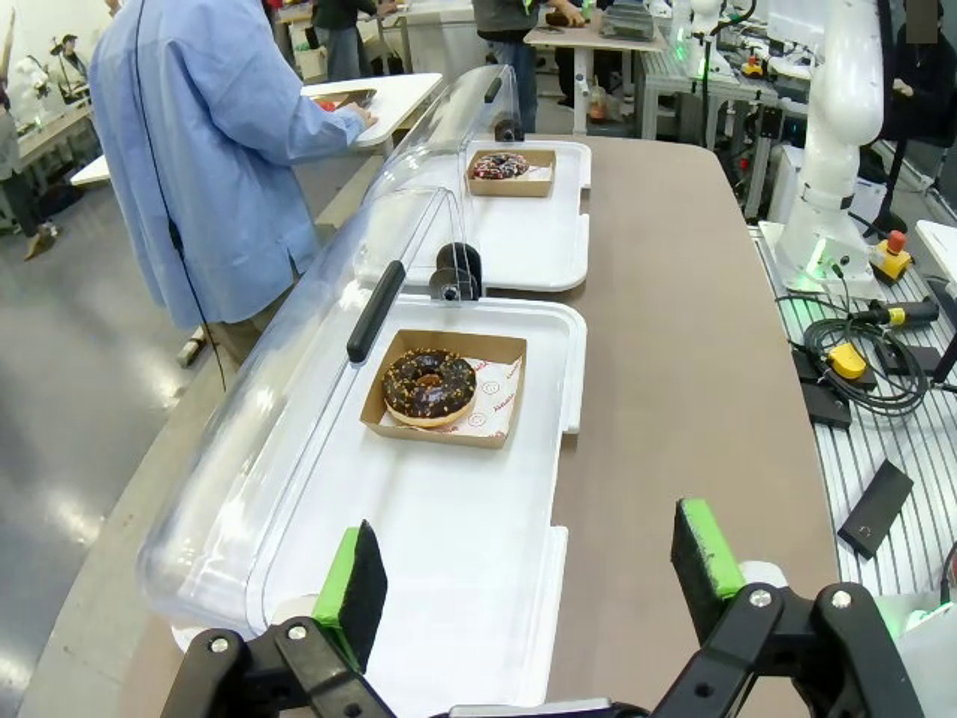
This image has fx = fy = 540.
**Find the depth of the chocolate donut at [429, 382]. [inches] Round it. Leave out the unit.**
21

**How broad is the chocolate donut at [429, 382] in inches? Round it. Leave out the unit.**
4

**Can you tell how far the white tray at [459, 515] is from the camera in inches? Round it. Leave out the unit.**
18

